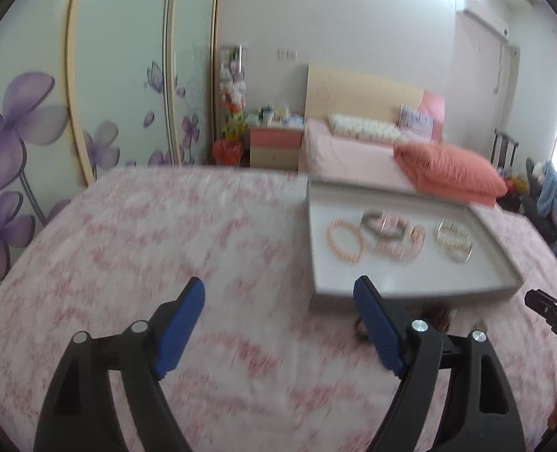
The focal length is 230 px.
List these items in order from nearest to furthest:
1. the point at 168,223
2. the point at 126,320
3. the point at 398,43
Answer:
the point at 126,320, the point at 168,223, the point at 398,43

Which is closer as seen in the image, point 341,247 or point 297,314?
point 297,314

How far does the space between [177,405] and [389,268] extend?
257mm

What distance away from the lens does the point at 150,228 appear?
0.278 m

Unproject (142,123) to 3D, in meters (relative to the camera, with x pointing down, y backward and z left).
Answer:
(-0.555, -1.005, 0.742)

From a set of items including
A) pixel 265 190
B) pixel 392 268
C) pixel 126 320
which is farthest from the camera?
pixel 265 190

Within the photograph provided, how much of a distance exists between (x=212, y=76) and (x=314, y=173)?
1471 mm

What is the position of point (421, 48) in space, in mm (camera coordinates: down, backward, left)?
(-1760, -1427, -1427)

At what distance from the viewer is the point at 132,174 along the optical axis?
405 millimetres

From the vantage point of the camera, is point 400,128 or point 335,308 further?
point 400,128

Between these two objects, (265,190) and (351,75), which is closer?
(265,190)

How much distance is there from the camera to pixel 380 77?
167.5 cm

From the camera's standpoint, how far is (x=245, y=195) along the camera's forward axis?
1.164 feet

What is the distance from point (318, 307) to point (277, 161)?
6.174 feet

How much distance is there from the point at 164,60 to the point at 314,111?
1.388 meters

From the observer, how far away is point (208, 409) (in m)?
0.124

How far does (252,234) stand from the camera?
28.4cm

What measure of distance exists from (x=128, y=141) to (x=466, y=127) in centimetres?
321.0

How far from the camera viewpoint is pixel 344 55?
1.629 m

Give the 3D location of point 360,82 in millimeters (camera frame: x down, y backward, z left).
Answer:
(-1323, -1725, -758)

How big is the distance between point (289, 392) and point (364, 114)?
2262mm

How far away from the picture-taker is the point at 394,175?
1221 millimetres

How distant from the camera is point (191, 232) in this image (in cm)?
27.9
